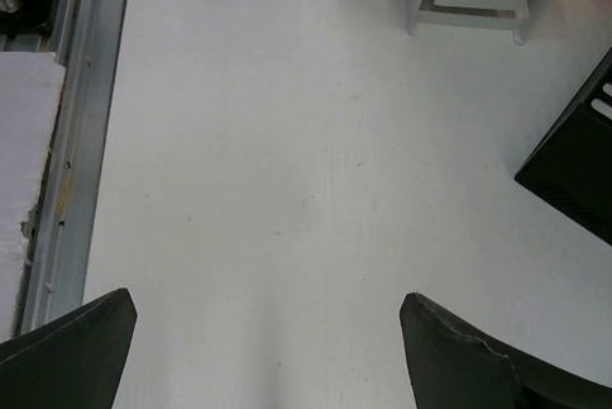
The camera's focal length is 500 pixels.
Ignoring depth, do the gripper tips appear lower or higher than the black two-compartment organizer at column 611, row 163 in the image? lower
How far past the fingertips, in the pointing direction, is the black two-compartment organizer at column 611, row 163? 6.8 in
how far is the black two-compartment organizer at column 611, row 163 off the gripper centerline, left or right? 8.8 in to the right
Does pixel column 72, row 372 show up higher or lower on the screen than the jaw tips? lower
